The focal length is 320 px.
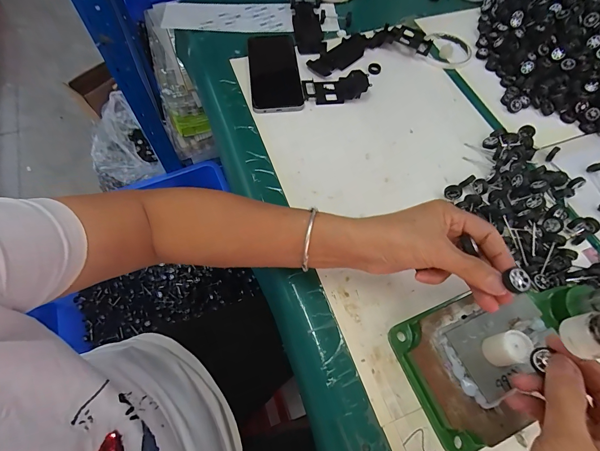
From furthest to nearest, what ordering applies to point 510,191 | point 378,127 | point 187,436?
point 378,127
point 510,191
point 187,436

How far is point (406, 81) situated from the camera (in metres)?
0.493

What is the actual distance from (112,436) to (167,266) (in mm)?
657

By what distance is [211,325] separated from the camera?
1.738 ft

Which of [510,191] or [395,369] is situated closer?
[395,369]

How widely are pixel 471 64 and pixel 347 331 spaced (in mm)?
474

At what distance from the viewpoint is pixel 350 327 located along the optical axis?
0.327 metres

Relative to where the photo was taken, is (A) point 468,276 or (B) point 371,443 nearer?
(A) point 468,276

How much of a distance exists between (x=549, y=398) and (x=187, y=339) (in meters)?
0.469

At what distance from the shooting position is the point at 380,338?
12.79 inches

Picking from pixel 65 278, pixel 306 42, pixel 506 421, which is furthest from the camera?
pixel 306 42

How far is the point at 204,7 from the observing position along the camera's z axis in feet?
1.862

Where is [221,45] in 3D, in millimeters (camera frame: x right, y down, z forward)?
(-131, -299, 534)

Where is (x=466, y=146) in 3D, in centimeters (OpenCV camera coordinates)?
(22.9, -10.8, 44.1)

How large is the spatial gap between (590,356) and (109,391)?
331 millimetres

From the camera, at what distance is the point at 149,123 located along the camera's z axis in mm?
801

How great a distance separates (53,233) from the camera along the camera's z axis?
0.226 metres

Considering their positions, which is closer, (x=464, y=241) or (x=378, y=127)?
(x=464, y=241)

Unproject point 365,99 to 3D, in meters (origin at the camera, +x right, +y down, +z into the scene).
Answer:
(0.096, -0.184, 0.469)

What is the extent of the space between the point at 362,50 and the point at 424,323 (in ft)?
1.433

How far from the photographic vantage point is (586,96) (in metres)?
0.461

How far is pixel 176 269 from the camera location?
2.744ft

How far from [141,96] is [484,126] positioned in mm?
698
